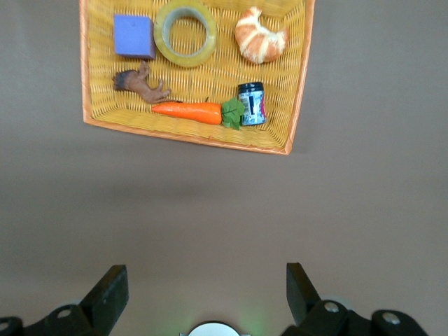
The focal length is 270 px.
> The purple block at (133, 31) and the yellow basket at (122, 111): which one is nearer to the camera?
The purple block sits closer.
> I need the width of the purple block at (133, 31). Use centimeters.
Roughly 6.6 centimeters.
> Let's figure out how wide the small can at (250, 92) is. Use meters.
Just about 0.038 meters.
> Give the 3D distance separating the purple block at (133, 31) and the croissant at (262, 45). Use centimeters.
That's roughly 22.7 centimeters.
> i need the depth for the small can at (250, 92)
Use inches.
I'd say 19.9 inches.
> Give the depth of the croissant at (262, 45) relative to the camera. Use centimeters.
48.2 centimeters, roughly.
